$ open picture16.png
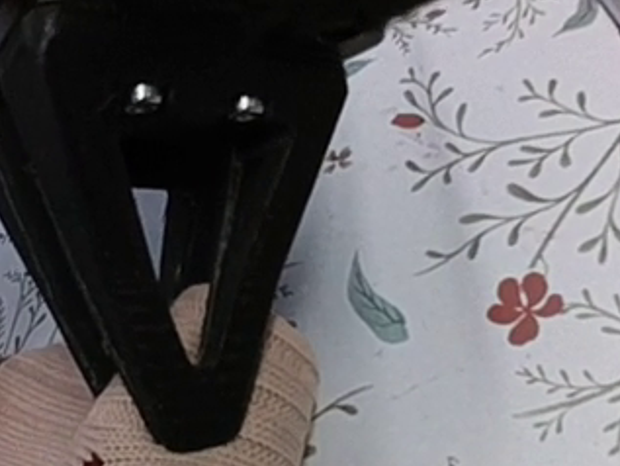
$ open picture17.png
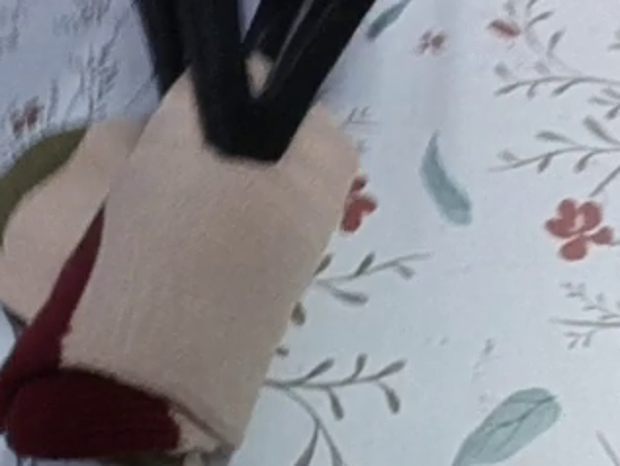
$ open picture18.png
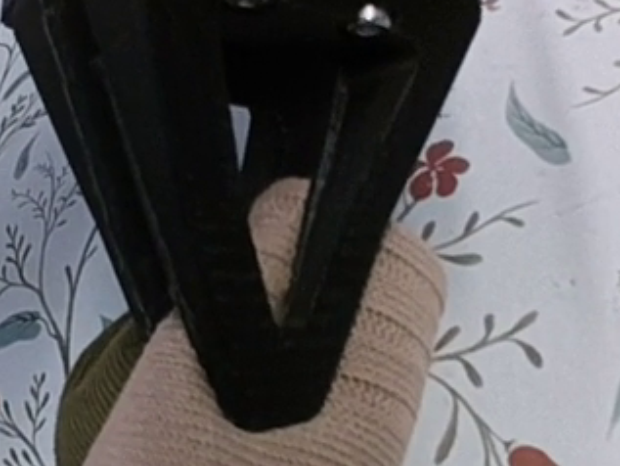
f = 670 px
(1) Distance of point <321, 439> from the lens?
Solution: Approx. 3.8 in
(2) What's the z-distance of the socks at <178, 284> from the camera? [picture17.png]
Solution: Approx. 4.7 in
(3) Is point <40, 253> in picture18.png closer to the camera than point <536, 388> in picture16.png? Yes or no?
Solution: No
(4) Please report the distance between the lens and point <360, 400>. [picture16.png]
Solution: Approx. 5.9 in
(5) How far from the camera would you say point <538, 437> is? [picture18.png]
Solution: Approx. 4.7 in
